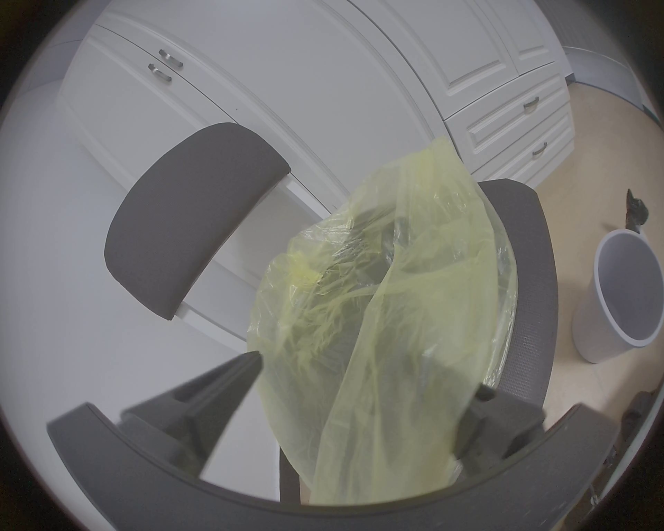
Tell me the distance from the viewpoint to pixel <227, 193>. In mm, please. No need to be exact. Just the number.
276

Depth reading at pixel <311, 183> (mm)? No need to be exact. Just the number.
433

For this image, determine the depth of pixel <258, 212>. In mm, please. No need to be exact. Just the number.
469

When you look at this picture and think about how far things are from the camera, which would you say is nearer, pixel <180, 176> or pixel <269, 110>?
pixel <180, 176>

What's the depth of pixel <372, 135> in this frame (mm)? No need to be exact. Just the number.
366

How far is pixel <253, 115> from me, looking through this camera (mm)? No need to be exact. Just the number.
313

